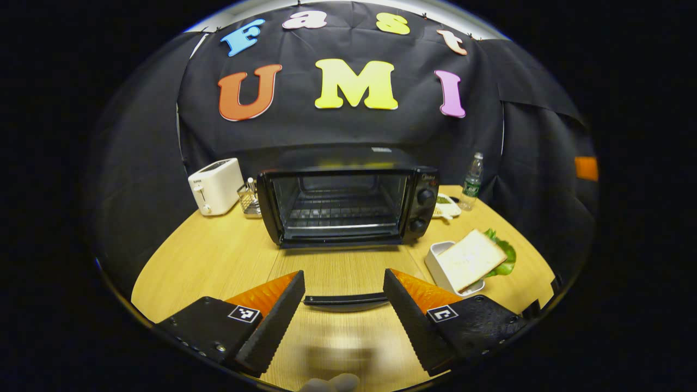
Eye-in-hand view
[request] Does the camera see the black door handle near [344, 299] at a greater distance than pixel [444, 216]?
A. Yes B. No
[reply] B
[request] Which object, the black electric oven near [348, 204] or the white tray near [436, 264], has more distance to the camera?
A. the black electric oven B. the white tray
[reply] A
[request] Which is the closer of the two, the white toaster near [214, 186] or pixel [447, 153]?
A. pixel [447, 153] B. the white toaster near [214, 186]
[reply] B
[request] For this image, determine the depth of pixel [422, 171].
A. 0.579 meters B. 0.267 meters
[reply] B
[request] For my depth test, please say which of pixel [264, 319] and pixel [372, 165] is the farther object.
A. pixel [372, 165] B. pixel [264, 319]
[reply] A
